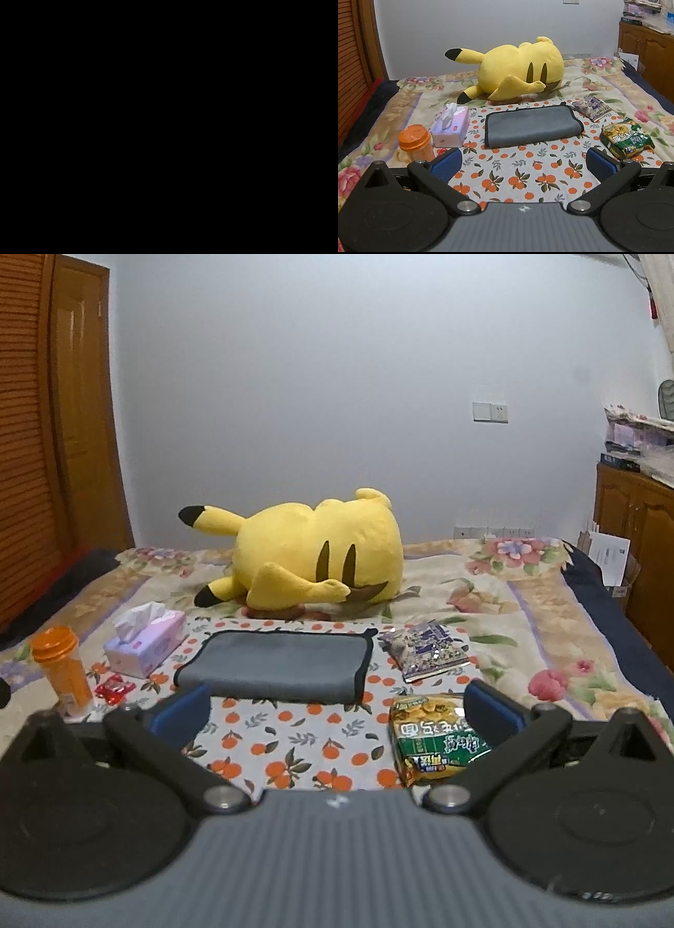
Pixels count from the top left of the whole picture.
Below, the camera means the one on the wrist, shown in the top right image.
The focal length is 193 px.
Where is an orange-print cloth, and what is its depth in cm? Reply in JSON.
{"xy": [524, 173], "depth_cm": 46.0}
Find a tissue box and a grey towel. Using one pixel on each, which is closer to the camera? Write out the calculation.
Tissue box: pixel (451, 126), depth ≈ 54.5 cm
Grey towel: pixel (532, 126), depth ≈ 60.9 cm
Comparison: 54.5 < 60.9
Closer to the camera: tissue box
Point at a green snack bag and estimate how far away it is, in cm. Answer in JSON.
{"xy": [626, 137], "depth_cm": 49.8}
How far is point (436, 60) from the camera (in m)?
1.769
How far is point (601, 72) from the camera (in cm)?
109.2
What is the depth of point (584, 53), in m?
1.984
